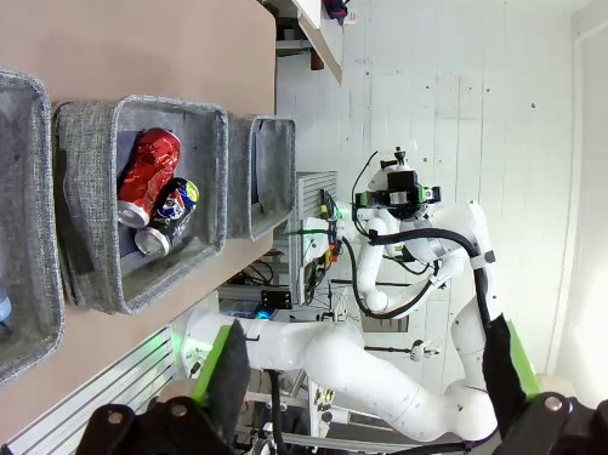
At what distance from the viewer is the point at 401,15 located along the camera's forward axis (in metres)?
3.21

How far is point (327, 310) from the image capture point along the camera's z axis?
8.083ft

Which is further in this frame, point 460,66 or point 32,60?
point 460,66

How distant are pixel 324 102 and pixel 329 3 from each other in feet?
3.94

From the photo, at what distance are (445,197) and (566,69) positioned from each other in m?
1.46

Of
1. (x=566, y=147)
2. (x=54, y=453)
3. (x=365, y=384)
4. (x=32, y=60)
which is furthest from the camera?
(x=566, y=147)

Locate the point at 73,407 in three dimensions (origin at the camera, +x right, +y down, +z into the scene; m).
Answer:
(-0.374, 0.286, 0.600)

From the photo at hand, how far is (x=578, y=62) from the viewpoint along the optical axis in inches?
109.58

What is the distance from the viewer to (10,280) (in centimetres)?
33.6

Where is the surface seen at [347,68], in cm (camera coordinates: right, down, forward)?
(34.1, -129.0, 340.4)

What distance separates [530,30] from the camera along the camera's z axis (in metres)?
2.94

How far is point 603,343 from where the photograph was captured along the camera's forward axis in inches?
94.50

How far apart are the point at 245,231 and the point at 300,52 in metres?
2.96

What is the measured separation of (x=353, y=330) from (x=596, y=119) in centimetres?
273.8

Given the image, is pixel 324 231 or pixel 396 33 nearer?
pixel 324 231

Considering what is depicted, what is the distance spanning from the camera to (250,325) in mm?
956

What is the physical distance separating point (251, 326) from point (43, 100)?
73.3 centimetres

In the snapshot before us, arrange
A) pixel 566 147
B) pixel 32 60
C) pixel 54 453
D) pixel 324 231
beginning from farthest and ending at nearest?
pixel 566 147 → pixel 324 231 → pixel 54 453 → pixel 32 60

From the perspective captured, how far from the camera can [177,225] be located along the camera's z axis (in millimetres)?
576

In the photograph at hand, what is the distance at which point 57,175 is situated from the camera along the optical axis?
0.39m

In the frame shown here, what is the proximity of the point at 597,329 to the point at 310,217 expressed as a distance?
2170mm

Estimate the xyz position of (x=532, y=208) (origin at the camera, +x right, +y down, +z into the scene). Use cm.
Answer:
(181.3, -14.9, 318.3)

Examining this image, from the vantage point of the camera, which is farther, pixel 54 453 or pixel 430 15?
pixel 430 15
